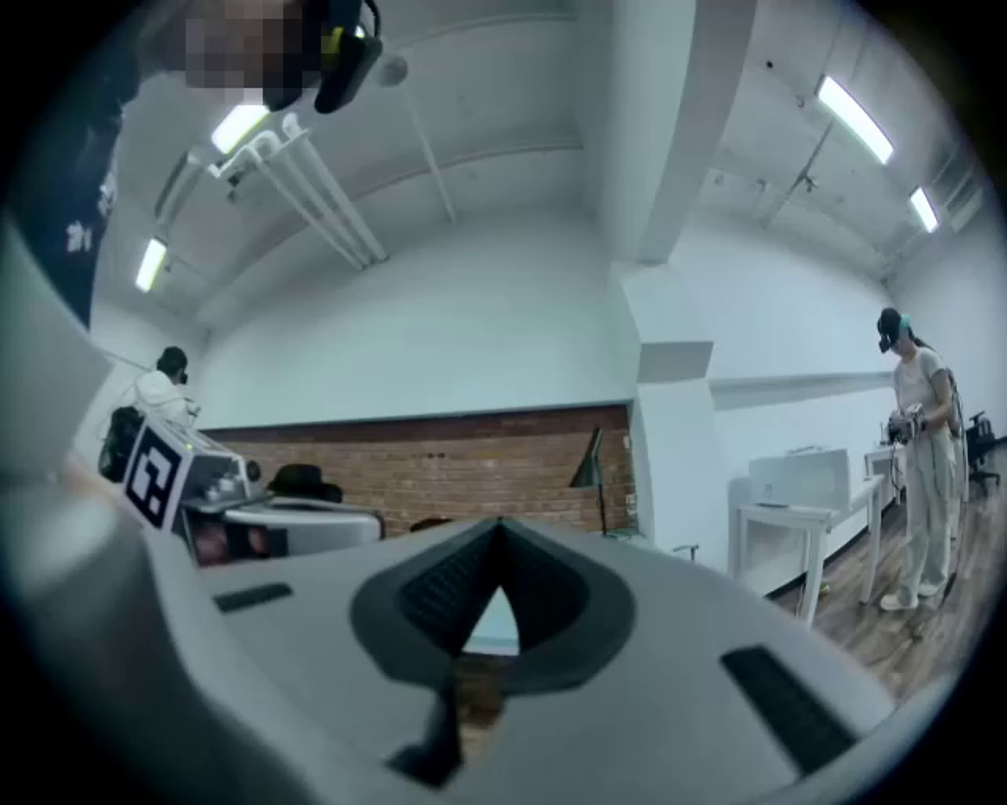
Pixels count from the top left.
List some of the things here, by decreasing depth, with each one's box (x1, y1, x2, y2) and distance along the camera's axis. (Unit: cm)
1. black cap: [267, 464, 343, 503], 103.3 cm
2. black desk lamp: [568, 428, 607, 536], 89.7 cm

